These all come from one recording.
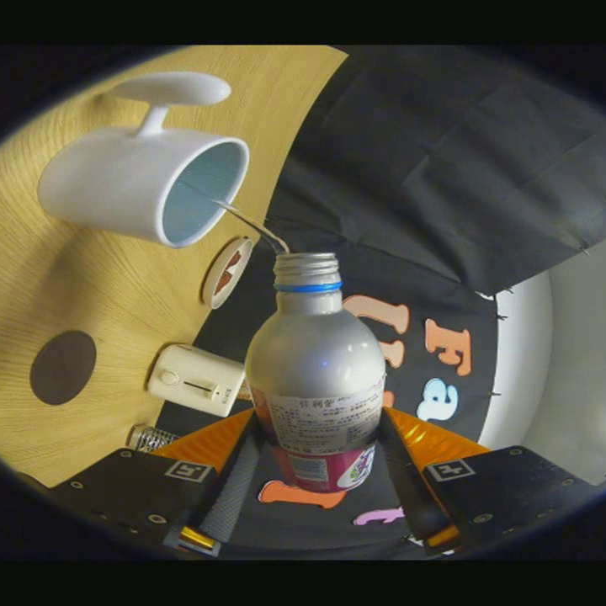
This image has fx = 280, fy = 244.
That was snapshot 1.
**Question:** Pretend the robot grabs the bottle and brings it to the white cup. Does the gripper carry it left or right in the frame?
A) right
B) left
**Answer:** B)

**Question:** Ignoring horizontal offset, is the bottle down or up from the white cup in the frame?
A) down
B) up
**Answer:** A)

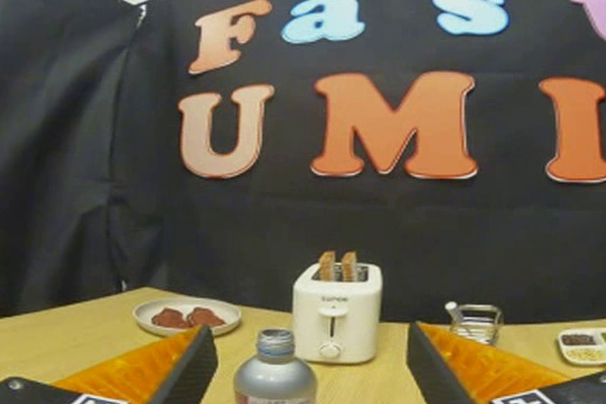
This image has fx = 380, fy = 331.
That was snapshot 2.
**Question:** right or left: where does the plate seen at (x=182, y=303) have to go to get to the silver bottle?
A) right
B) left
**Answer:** A)

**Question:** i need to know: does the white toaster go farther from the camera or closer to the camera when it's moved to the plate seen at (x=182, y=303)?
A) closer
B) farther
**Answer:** B)

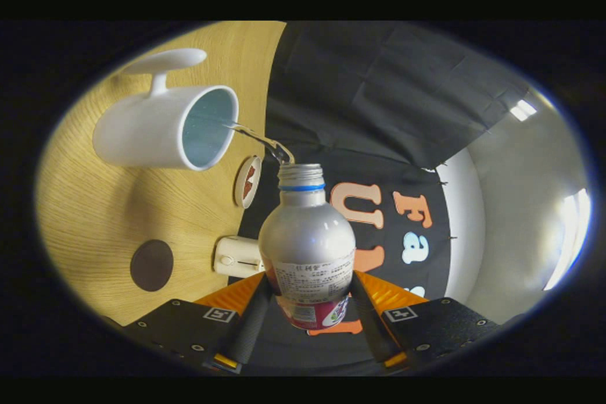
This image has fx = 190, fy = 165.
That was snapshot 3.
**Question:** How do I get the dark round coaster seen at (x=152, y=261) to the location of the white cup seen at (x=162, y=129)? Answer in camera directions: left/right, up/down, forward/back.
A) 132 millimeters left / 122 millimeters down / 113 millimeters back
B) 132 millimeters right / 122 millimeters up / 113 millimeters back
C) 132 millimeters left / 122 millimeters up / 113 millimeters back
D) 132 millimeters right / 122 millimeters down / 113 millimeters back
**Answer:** B)

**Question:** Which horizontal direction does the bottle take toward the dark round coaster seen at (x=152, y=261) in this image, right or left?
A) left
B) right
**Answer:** A)

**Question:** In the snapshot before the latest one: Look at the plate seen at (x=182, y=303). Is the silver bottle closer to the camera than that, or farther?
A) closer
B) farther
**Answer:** A)

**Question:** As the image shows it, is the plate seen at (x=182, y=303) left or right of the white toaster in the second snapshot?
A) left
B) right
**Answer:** A)

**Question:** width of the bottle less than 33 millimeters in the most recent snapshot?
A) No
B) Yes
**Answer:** A)

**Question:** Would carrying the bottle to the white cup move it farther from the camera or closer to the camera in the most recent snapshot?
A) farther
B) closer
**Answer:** B)

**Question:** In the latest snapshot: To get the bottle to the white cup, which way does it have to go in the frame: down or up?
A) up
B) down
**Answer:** A)

